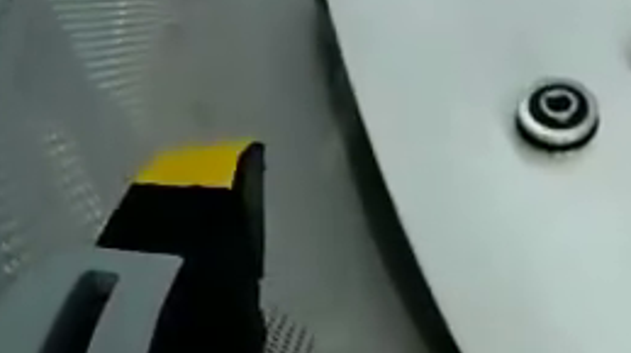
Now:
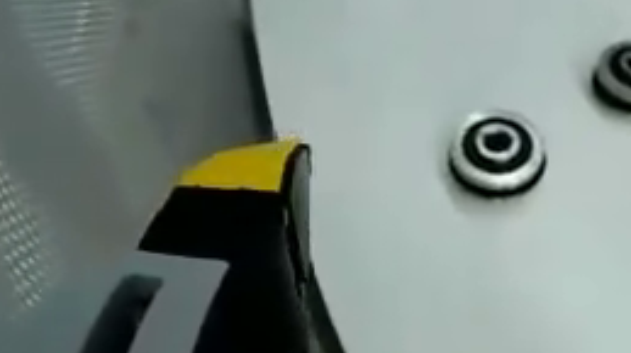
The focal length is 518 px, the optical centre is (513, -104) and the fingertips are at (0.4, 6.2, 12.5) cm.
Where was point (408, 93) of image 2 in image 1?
[474, 67]
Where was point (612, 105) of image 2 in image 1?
out of view
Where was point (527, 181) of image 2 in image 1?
[584, 136]
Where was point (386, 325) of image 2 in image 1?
[467, 264]
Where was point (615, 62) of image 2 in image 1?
out of view
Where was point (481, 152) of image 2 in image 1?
[545, 112]
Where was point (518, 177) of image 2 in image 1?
[576, 133]
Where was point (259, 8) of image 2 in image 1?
[331, 4]
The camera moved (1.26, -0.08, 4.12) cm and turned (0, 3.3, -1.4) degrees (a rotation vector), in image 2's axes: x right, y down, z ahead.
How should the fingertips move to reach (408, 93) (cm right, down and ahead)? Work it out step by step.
In image 1: (474, 67)
Lens distortion: too large to triangulate
Depth by eye ≈ 25.0 cm
Right of the camera ≈ -5.5 cm
Down from the camera ≈ 10.2 cm
From the fingertips = (right, down, depth) − fingertips = (-5.5, 10.2, 25.0) − (0.4, 6.2, 12.5) = (-5.9, 4.0, 12.5) cm
Between the fingers? no
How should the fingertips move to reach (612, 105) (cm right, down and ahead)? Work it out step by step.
In image 1: out of view, so can't triangulate
Depth by eye ≈ 24.4 cm
Right of the camera ≈ 5.0 cm
Down from the camera ≈ 10.6 cm
From the fingertips = (right, down, depth) − fingertips = (5.0, 10.6, 24.4) − (0.4, 6.2, 12.5) = (4.6, 4.4, 11.9) cm
Between the fingers? no
